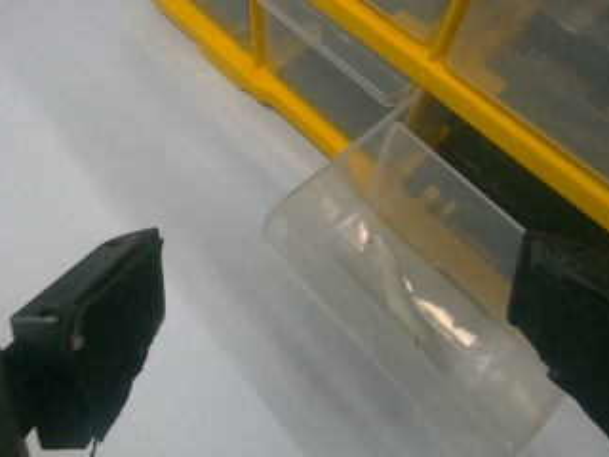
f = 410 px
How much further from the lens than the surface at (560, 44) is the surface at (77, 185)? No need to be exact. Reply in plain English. It's 14 cm deeper.
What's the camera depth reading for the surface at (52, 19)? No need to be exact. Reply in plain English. It's roughly 34 cm from the lens.
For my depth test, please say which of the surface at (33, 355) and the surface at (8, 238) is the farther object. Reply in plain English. That's the surface at (8, 238).
